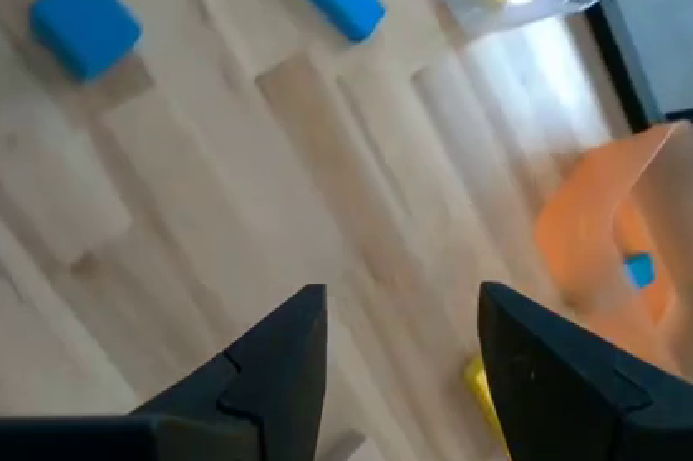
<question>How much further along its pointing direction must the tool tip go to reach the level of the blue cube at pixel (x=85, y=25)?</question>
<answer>134 millimeters</answer>
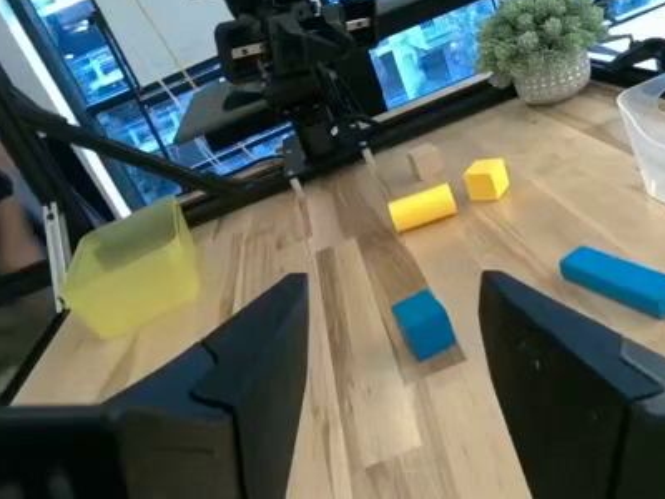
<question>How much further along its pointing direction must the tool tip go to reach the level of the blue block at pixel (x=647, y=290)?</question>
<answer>187 millimeters</answer>
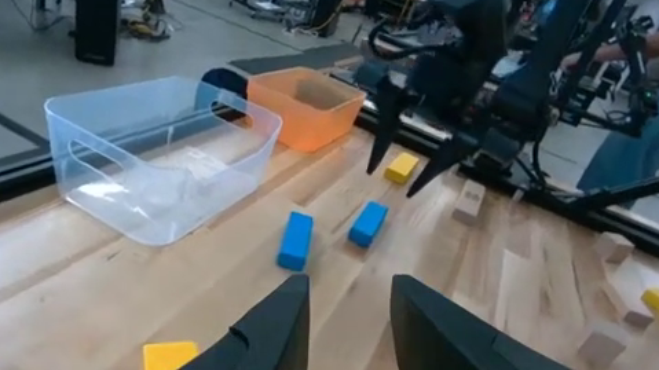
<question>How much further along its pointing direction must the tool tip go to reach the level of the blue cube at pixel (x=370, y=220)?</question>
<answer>359 millimeters</answer>
